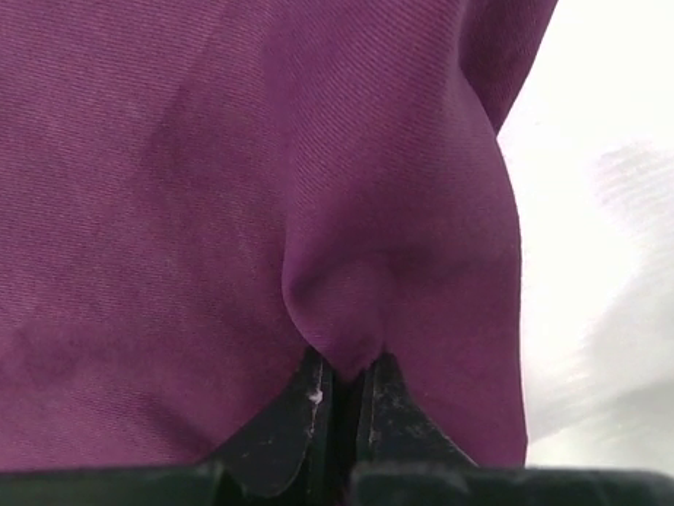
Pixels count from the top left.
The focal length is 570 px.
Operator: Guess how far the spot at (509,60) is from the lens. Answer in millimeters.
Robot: Approx. 145 mm
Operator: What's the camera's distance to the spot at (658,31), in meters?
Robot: Approx. 0.148 m
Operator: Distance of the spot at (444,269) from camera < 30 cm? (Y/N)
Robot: Y
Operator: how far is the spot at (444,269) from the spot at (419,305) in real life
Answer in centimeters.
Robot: Approx. 1.2 cm
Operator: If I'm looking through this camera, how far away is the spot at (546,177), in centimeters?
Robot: Approx. 16.2 cm
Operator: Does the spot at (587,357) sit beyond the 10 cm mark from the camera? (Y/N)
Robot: Y
